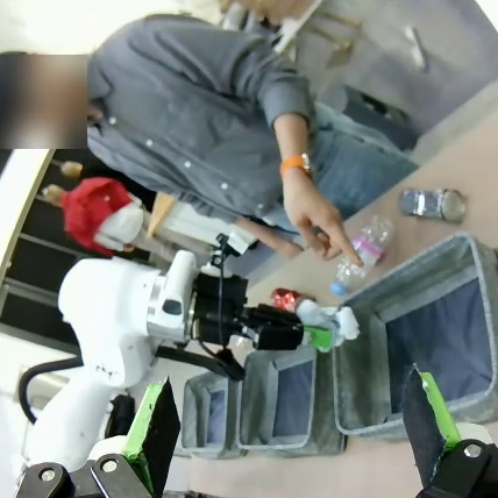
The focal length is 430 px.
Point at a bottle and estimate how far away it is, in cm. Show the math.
Location: (371, 241)
Endpoints: (331, 288), (390, 223)
Apparent span = sqrt((390 - 331)^2 + (288 - 223)^2) = 88 px
Actual span ≈ 16.7 cm
Depth = focal length * actual span / apparent span = 430 * 16.7 / 88 = 81.6 cm
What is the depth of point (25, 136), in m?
0.721
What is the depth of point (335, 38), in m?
2.626
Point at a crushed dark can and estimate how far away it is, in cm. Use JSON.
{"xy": [445, 204], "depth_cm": 59.9}
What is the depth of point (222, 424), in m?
1.143
